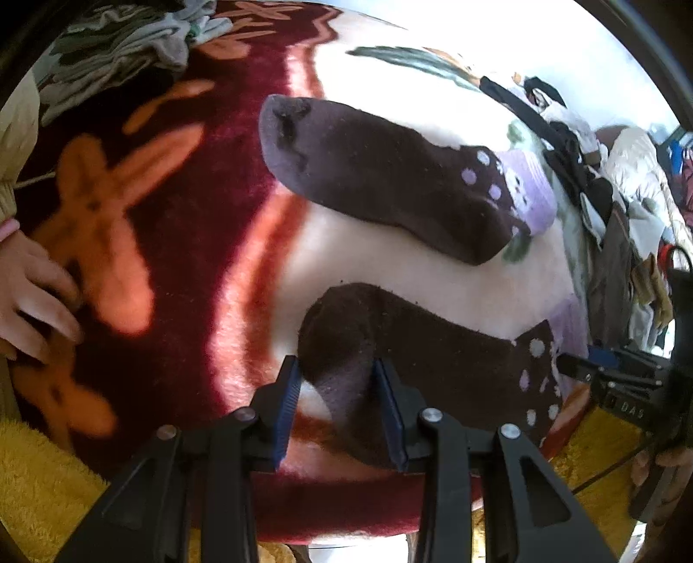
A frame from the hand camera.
Looking at this photo, is the spot at (199,404) or the spot at (320,241) farther from where the picture was taken?
the spot at (320,241)
Which one is deeper in the image, the spot at (386,301) or the spot at (489,461)?
the spot at (386,301)
Depth-wise, the spot at (347,328) or the spot at (524,184): which comes first?
the spot at (347,328)
